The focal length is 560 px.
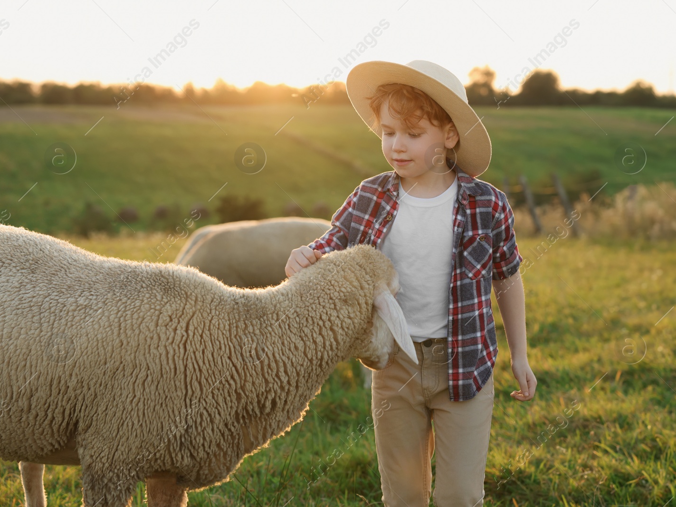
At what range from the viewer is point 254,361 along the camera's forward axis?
2.23 m

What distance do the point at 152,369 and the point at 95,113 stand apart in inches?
2012

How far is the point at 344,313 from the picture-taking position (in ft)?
7.39

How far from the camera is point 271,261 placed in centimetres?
527

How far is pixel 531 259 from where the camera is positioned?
395 inches

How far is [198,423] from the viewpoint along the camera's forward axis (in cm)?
214

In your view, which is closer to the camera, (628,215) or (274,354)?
(274,354)

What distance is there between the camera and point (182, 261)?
18.2 ft

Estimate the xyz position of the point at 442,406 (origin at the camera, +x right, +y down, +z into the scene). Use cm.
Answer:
(43, 64, 231)

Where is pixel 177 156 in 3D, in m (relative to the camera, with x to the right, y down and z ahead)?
(-11.65, -7.04, 40.66)

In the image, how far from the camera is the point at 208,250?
17.6 ft

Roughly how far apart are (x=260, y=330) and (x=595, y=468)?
2.30 metres

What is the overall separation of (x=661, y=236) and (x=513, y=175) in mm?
20710

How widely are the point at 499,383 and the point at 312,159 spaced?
1444 inches

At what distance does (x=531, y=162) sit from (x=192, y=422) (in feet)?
119

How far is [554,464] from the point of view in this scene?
3323mm

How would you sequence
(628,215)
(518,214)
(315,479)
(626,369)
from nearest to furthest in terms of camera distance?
(315,479) → (626,369) → (628,215) → (518,214)

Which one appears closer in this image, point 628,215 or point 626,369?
point 626,369

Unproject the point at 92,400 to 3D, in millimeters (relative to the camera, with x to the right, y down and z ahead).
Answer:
(-927, 554, 2120)

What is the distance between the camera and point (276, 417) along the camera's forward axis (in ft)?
7.58

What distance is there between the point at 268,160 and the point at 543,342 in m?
36.4

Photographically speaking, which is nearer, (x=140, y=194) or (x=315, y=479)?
(x=315, y=479)

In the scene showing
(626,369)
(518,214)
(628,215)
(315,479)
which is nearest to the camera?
(315,479)
